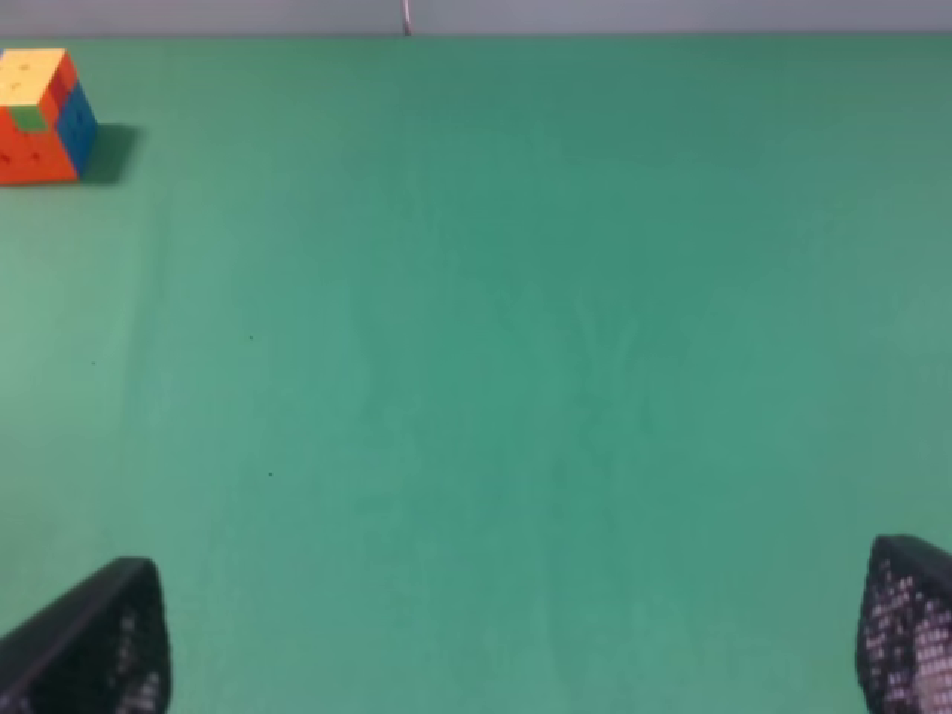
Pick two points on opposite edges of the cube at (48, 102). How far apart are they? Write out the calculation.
Actual size: about 7.7 cm
Edge pixels: (48, 49), (48, 182)
Size in the image = 182 - 49 = 133 px
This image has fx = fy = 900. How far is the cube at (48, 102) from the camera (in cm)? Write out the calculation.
Depth = focal length * actual size / size in the image = 900 * 7.7 / 133 = 52.1 cm
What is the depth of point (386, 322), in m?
0.487
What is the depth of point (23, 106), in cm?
51.0
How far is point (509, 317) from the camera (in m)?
0.490
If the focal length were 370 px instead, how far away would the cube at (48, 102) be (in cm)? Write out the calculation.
Depth = focal length * actual size / size in the image = 370 * 7.7 / 133 = 21.4 cm
